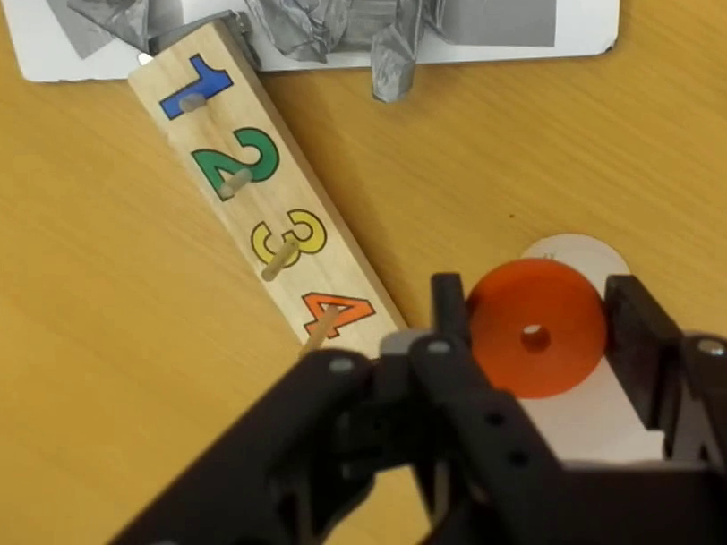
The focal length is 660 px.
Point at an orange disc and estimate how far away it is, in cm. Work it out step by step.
Pixel: (535, 302)
Edge pixels: (531, 259), (545, 397)
Apparent size = √((545 - 531)² + (397 - 259)²) = 139 px
True size ≈ 3.5 cm
Distance from the camera = focal length × true size / apparent size = 660 × 3.5 / 139 = 16.6 cm
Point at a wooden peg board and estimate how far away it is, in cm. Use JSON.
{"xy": [229, 136], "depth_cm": 30.2}
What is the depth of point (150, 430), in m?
0.403
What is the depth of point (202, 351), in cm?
37.5
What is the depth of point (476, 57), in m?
0.288
